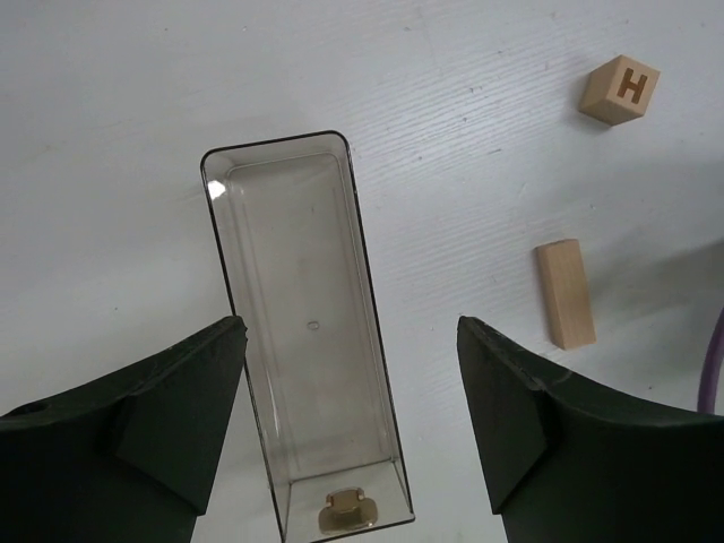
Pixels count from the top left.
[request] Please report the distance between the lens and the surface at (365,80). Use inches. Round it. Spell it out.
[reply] eleven inches
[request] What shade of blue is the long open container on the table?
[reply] It's clear grey, not blue.
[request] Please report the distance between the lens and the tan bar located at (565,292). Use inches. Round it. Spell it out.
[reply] twelve inches
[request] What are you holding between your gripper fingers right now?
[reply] Nothing.
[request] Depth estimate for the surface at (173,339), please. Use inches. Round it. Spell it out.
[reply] twelve inches
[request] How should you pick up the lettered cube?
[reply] Close your fingers gently on two opposite side faces and lift it straight up.
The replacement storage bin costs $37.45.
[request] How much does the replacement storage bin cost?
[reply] The replacement storage bin costs $37.45.
